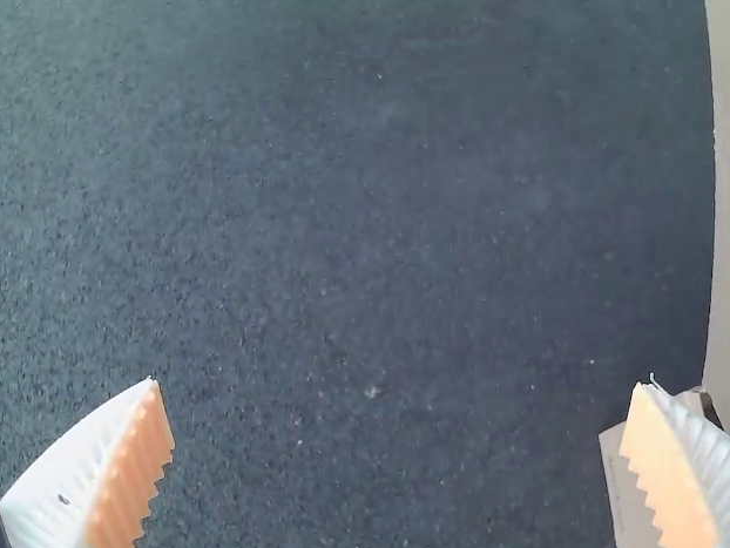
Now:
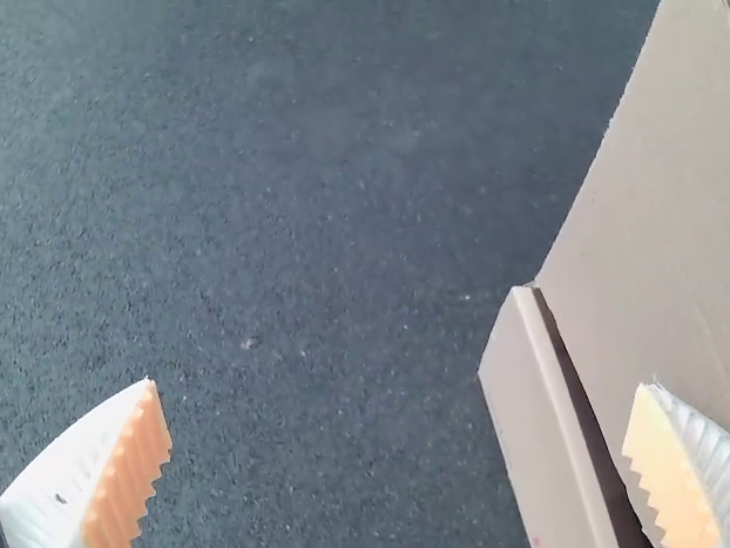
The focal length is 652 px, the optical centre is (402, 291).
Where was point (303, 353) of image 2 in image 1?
[429, 406]
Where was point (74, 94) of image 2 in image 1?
[184, 108]
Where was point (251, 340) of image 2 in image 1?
[376, 389]
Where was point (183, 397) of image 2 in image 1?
[298, 441]
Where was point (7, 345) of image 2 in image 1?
[94, 367]
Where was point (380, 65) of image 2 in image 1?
[512, 119]
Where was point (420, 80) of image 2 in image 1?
[551, 139]
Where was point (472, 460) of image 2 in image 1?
[585, 520]
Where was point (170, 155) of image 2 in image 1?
[294, 187]
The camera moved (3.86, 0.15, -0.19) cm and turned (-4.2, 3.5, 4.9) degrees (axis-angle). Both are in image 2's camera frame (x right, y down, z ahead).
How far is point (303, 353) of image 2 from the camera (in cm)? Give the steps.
In image 1: (429, 406)
Lens distortion: small
With the camera's turn undone = (429, 406) rotated by (4.2, -3.5, -4.9) degrees = (397, 356)
Parallax in x = 397 - 303 = 94 px
Pixels from centre = 397 - 402 = -5 px
Depth = (focal length × move right - pixels from centre × move ahead) / parallax = (652 × 3.86 - (-5) × (-0.19)) / 94 = (2516.72 - 0.95) / 94 = 2515.77 / 94 = 26.8 cm
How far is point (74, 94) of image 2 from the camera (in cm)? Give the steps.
In image 1: (184, 108)
Lens distortion: too large to triangulate
Depth ≈ 29.3 cm
